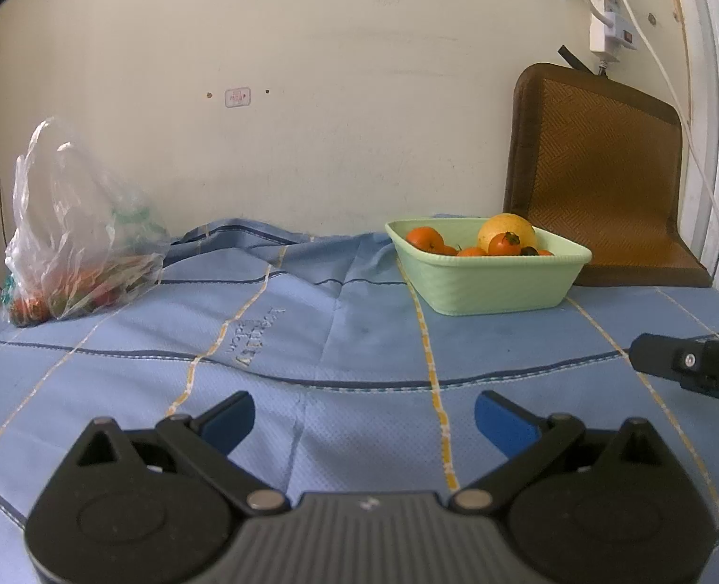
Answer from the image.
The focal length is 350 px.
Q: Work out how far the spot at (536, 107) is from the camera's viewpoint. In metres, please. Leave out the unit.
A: 0.360
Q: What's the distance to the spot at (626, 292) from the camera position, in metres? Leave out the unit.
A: 0.309
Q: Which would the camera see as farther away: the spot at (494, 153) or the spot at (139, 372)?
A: spot at (494, 153)
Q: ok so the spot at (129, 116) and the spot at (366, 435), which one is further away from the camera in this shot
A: spot at (129, 116)
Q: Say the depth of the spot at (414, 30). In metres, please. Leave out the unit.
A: 0.343
